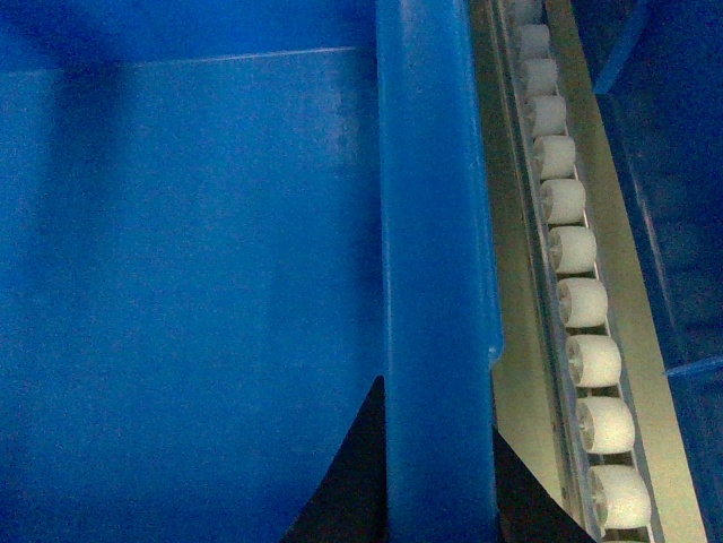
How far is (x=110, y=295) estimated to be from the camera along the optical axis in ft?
0.827

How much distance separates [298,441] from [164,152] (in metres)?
0.190

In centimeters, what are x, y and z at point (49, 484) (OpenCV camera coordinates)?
(-16.3, 10.4, 22.8)

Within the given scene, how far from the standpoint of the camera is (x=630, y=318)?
0.867 feet

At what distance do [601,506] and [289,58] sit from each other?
31.1 cm

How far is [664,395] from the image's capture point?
0.247 metres

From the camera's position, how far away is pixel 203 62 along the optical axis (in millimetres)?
290

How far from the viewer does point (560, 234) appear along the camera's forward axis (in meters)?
0.282

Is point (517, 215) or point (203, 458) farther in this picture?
point (517, 215)

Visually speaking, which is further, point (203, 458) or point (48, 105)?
point (48, 105)

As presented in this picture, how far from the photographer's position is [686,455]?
0.236 metres

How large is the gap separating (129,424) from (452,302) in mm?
221

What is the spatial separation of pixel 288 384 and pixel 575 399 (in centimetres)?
15.6

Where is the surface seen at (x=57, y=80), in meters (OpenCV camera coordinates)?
(-0.206, -0.131, 0.295)

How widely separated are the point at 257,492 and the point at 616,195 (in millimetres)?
282

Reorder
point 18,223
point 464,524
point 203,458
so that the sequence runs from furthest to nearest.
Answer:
point 18,223 → point 203,458 → point 464,524

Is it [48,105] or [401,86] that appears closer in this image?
[401,86]

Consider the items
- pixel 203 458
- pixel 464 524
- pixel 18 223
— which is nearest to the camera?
pixel 464 524

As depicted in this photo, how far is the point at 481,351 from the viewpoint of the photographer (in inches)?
2.67

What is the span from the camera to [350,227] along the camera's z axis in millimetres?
251

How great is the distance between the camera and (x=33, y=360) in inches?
9.63

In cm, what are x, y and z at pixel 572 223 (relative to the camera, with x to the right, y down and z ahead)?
(13.1, -3.7, 29.2)

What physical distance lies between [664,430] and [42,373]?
0.336 metres
